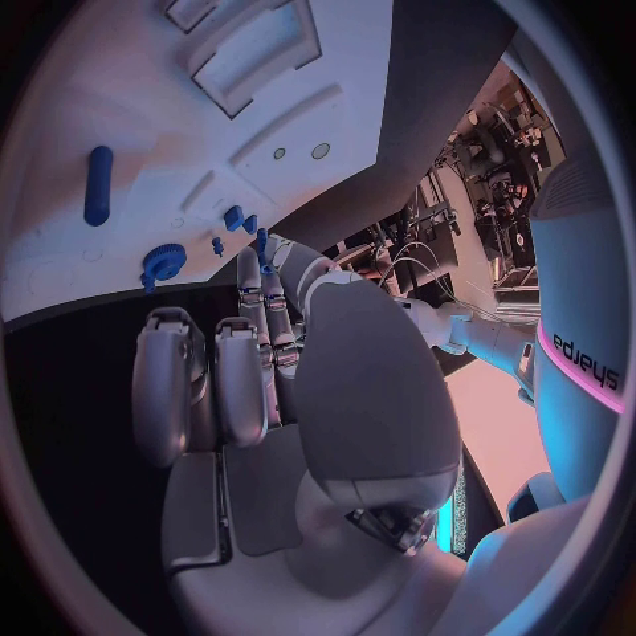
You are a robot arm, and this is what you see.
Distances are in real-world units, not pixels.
| distance between the spot at pixel column 204, row 179 and the spot at pixel column 176, row 182 | 2.6 cm. |
| the spot at pixel column 290, row 146 z distance from camera | 14.0 cm. |
| the spot at pixel column 204, row 179 z distance from camera | 12.8 cm. |
| camera depth of the spot at pixel column 176, row 182 | 11.1 cm. |
